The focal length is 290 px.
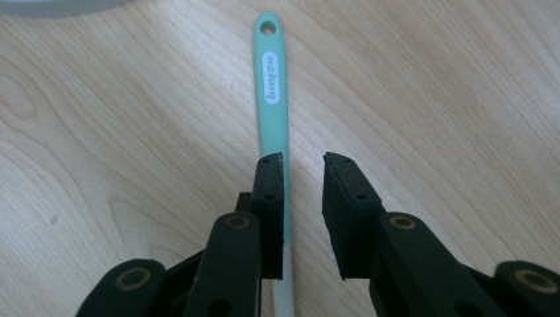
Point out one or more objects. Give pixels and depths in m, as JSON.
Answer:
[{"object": "teal utensil", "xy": [274, 79], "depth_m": 0.132}]

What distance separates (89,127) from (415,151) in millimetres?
155

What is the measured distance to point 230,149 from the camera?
0.14 meters

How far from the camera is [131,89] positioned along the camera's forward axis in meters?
0.13

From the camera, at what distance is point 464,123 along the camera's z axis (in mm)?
143

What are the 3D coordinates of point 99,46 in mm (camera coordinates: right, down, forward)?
(-84, -52, 133)

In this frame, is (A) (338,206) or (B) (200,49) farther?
(B) (200,49)

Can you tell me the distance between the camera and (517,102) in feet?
0.48

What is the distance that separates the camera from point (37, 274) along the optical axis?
12.6 cm

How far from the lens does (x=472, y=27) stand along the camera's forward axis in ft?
0.48

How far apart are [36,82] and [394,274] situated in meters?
0.16

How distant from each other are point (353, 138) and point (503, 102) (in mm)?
81

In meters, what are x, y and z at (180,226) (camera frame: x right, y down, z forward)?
(-0.046, 0.031, 0.132)

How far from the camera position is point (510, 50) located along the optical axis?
146 millimetres

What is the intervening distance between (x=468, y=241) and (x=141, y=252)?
0.510 ft

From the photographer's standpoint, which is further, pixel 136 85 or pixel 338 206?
pixel 136 85

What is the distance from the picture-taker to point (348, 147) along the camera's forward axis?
13.9 centimetres

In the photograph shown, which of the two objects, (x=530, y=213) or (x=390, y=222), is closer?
(x=390, y=222)
